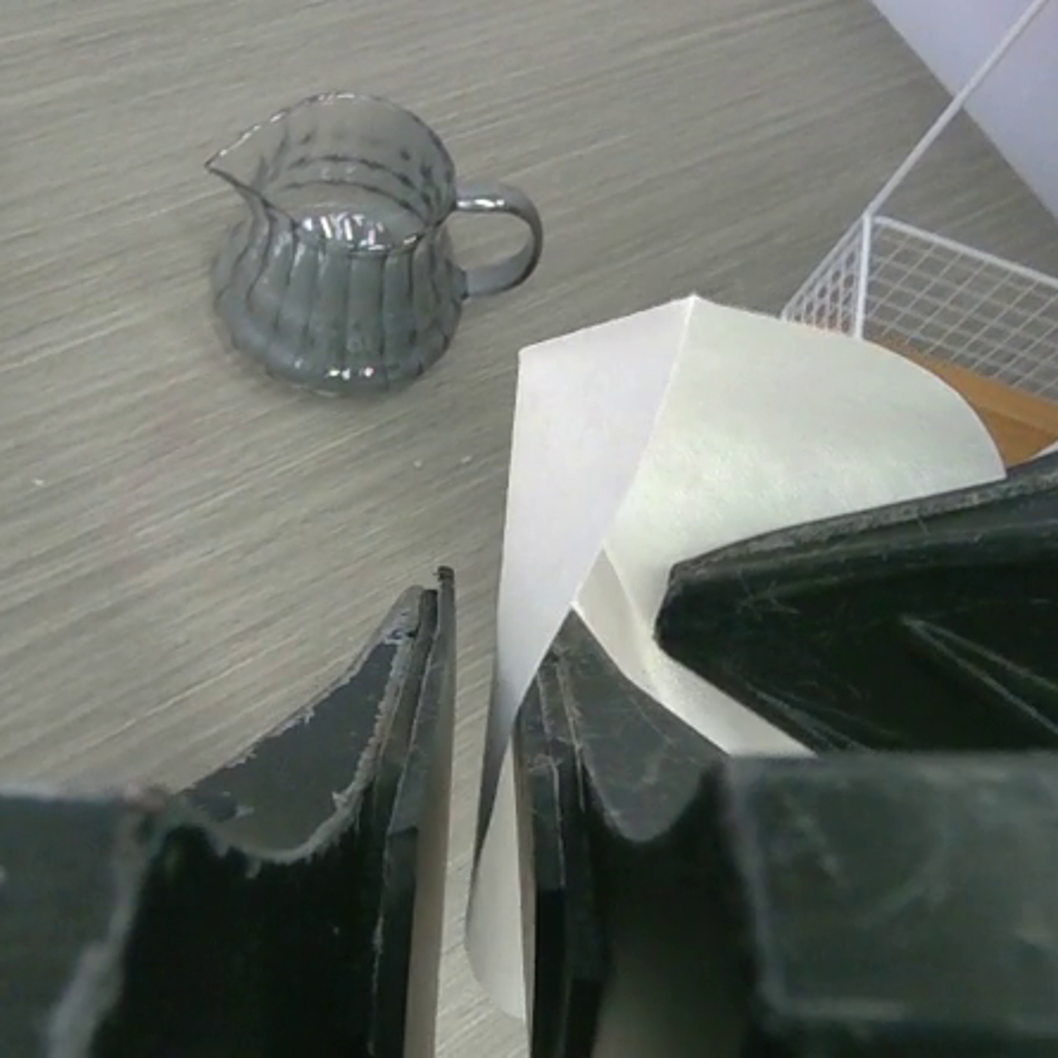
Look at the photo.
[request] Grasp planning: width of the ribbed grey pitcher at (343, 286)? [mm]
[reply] 119
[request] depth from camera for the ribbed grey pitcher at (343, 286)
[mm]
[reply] 402
